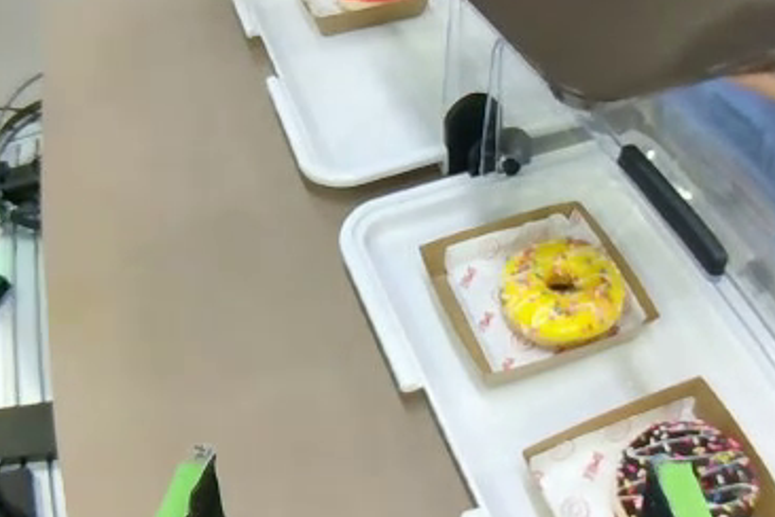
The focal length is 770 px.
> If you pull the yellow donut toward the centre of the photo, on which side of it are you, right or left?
left
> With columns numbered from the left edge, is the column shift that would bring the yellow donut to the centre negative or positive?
negative
